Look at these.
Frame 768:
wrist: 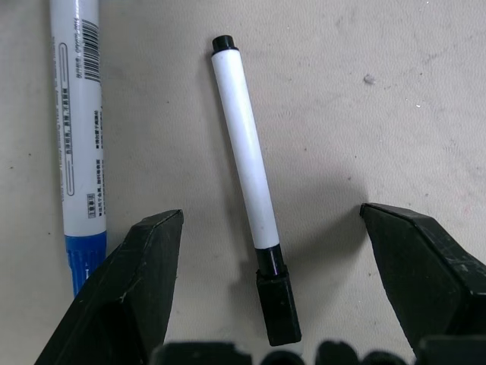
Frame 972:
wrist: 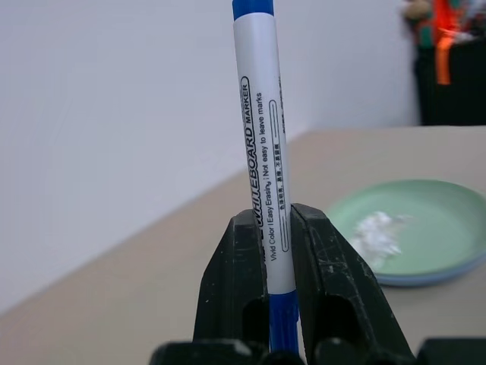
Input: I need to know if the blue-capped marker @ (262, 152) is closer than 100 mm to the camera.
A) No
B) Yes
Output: B)
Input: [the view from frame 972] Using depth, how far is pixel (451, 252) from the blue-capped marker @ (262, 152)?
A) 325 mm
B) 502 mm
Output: A)
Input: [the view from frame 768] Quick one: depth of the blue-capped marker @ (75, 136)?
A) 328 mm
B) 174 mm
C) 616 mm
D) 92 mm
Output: D)
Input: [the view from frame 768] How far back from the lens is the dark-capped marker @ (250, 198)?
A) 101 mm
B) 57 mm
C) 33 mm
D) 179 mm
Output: A)
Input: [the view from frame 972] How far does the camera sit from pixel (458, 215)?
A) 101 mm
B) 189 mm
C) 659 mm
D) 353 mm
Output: D)
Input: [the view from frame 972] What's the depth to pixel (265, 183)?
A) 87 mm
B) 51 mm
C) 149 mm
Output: A)
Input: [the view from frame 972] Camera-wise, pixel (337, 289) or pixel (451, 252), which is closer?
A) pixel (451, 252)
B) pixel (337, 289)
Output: B)
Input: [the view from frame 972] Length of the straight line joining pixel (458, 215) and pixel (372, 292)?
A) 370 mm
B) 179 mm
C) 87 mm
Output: A)
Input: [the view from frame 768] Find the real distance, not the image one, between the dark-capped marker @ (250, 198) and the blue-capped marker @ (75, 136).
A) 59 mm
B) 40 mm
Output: A)
